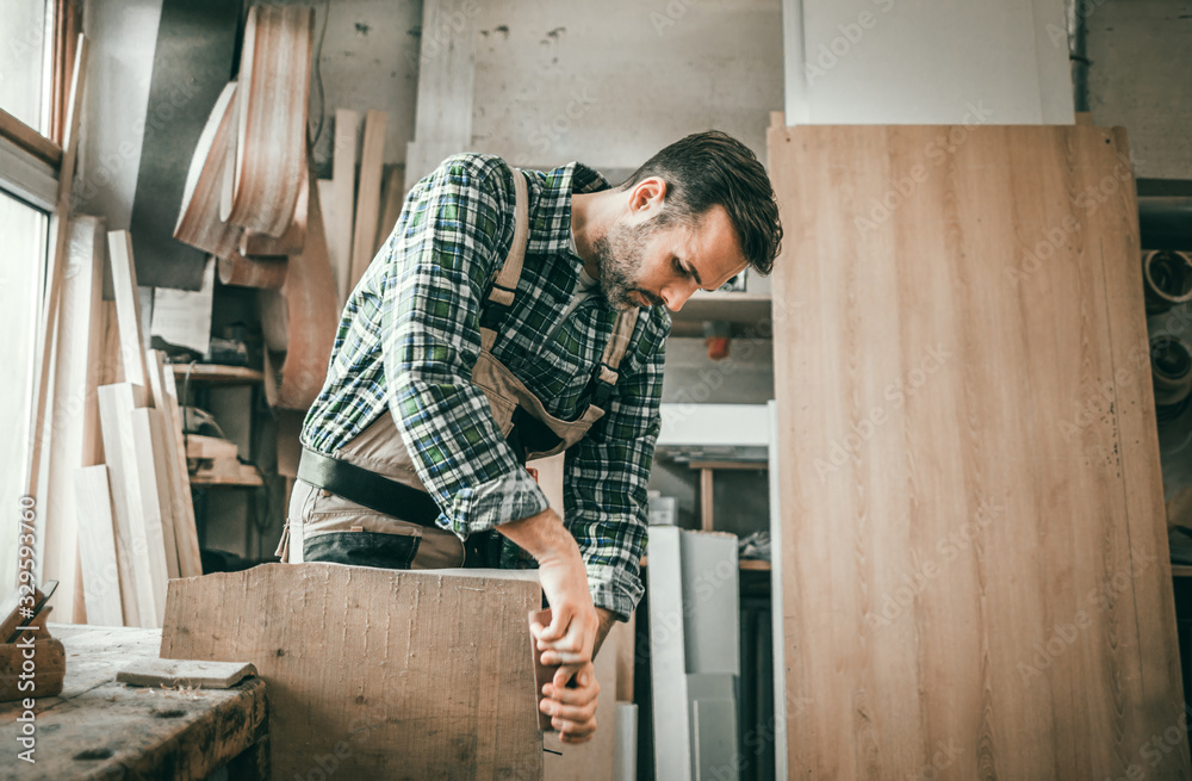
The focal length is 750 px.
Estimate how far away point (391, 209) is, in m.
2.92
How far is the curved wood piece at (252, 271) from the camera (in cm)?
254.1
